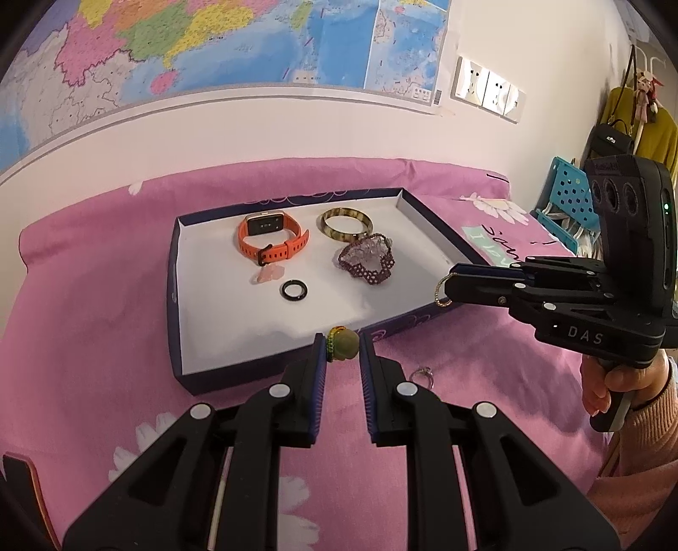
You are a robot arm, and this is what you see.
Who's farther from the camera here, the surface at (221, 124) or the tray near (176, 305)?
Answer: The surface at (221, 124) is farther.
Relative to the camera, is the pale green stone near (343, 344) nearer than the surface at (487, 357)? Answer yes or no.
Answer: yes
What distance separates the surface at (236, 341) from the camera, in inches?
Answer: About 7.2 in.
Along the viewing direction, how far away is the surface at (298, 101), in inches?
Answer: Depth: 11.7 in.
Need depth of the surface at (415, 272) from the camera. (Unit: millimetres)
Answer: Around 270 mm.
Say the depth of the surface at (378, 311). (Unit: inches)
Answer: Looks like 8.8 in.
